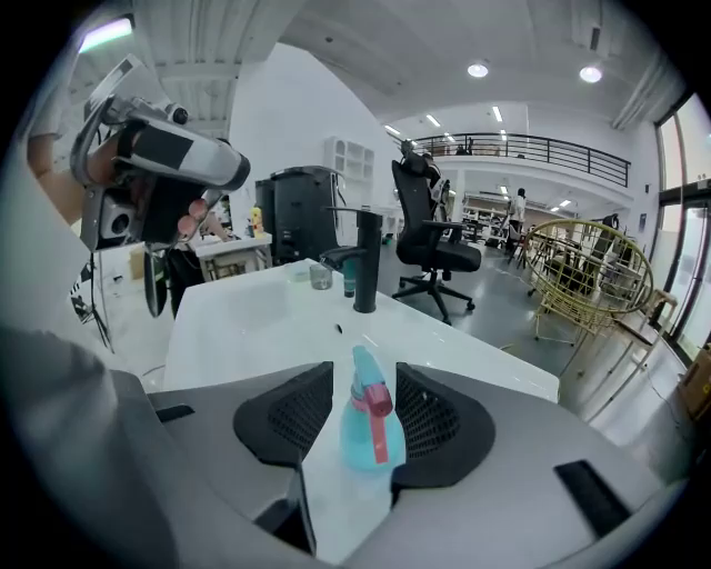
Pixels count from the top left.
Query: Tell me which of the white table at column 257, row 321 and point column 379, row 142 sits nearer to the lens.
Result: the white table at column 257, row 321
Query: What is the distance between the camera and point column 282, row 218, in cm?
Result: 139.4 cm
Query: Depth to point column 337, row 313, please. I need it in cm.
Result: 31.5 cm
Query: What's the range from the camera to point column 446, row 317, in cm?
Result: 99.4 cm
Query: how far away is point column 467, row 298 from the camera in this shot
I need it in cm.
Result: 113.4 cm
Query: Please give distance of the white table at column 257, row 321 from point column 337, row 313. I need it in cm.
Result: 15.5 cm
